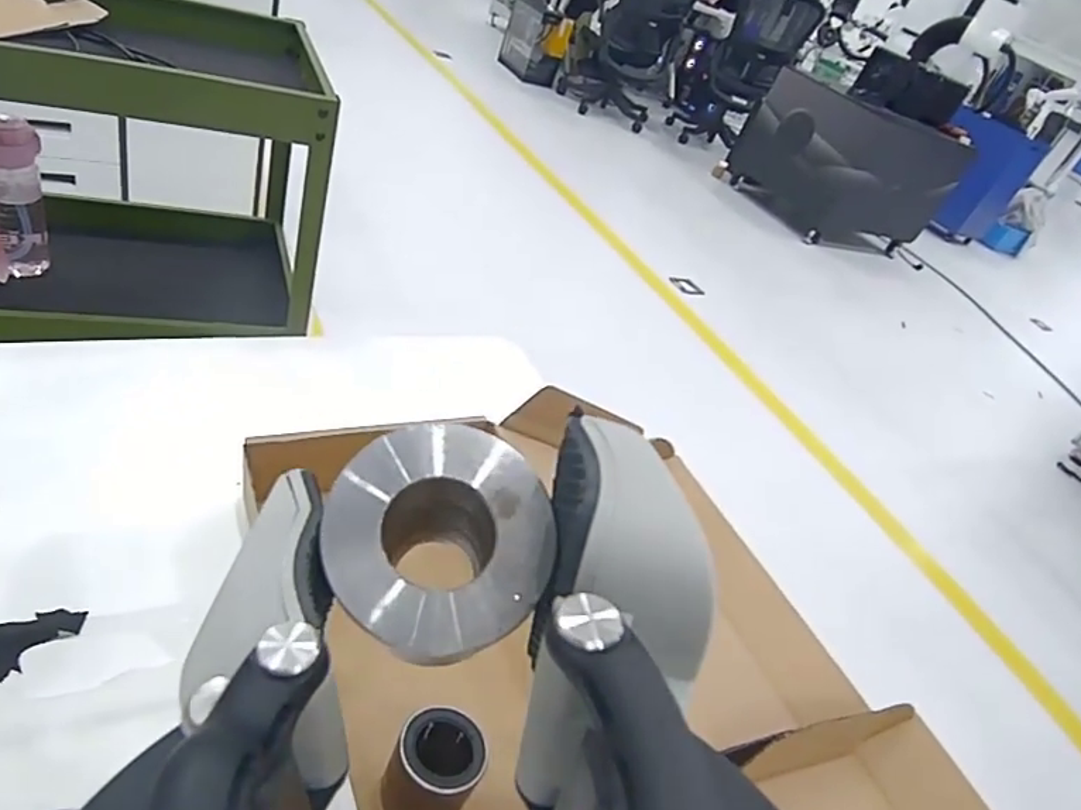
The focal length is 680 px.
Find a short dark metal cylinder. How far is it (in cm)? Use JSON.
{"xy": [436, 764], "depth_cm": 38.6}
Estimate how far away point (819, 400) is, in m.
2.107
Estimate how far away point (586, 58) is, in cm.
390.4
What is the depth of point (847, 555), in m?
1.607
